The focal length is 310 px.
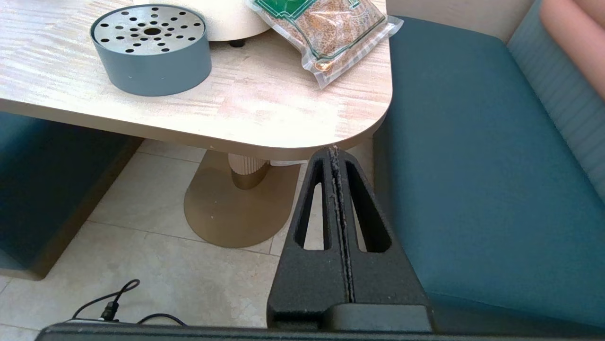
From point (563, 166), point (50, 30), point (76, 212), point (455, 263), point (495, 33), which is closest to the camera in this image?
point (50, 30)

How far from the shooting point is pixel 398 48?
1113 mm

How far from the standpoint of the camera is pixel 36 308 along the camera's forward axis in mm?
840

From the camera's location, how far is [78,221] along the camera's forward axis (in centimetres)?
95.6

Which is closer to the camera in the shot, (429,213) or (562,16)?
(429,213)

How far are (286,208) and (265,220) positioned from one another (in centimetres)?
9.2

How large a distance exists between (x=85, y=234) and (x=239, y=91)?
3.050 ft

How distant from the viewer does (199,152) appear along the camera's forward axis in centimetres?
123.9

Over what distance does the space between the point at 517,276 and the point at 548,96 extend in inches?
29.04

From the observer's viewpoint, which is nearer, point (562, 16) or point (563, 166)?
point (563, 166)

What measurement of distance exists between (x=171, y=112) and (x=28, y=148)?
0.635m

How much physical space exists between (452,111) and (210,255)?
0.871m

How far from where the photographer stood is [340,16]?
1.263ft

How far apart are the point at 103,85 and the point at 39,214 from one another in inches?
26.65

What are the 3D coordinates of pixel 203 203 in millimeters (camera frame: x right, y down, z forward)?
(-355, 114, 1096)

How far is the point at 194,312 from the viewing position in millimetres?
874

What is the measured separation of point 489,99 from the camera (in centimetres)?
96.1

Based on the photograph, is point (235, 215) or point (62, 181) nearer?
point (62, 181)

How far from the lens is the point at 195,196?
1109 millimetres

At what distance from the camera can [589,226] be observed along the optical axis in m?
0.691

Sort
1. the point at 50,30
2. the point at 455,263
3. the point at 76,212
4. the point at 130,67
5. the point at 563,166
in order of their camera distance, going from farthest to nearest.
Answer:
1. the point at 76,212
2. the point at 563,166
3. the point at 455,263
4. the point at 50,30
5. the point at 130,67

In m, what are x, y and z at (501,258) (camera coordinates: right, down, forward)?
(0.406, 0.177, 0.615)

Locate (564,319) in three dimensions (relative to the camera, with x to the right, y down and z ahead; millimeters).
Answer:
(497, 279, 571)
